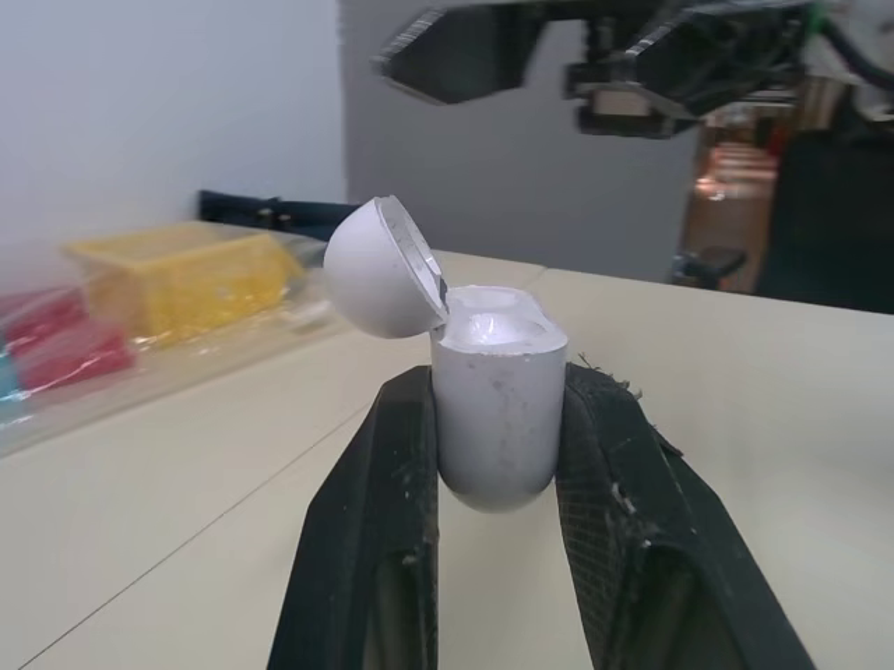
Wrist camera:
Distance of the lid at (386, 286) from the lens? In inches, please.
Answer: 3.1
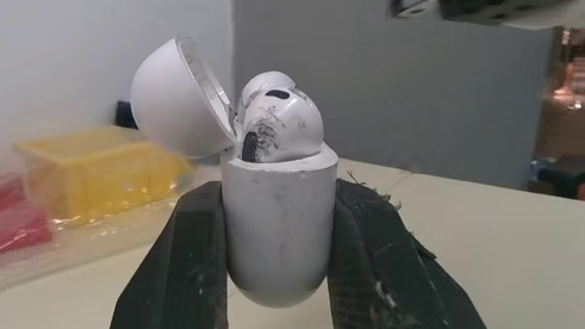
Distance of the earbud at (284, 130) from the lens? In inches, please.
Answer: 3.1
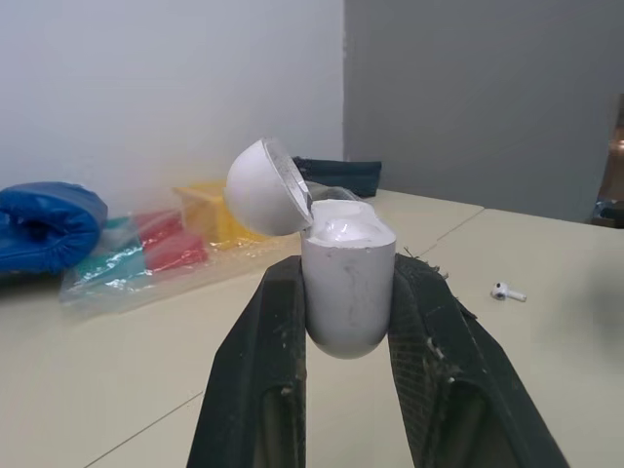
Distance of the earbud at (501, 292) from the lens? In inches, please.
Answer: 14.7
